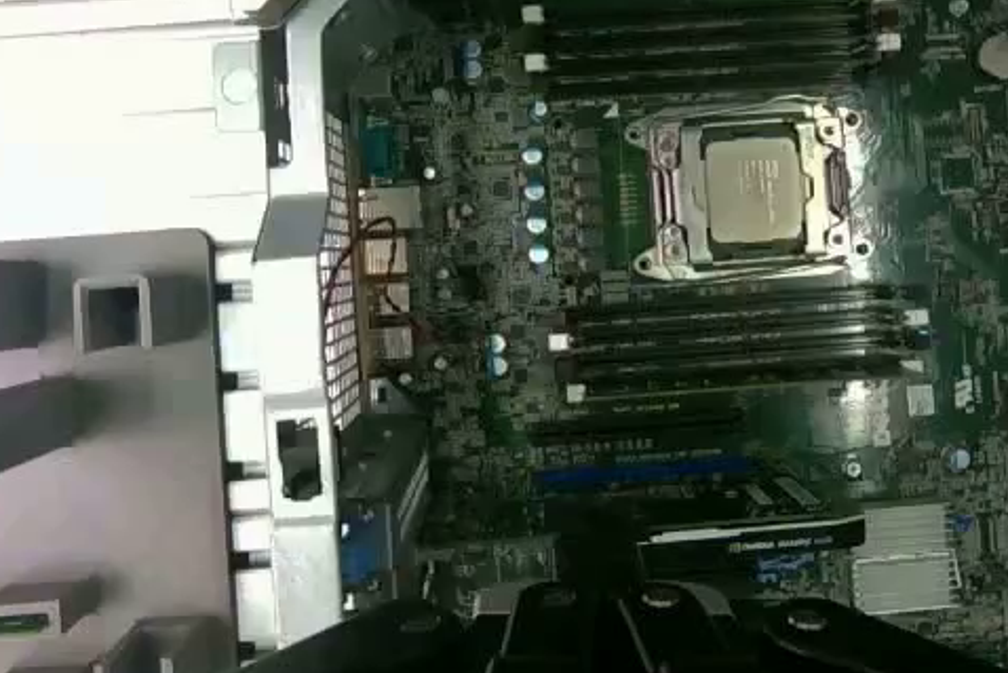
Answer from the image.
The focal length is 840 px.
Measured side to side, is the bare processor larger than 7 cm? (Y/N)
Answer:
N
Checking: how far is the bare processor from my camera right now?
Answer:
35.3 cm
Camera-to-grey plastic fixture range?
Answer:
36.3 cm
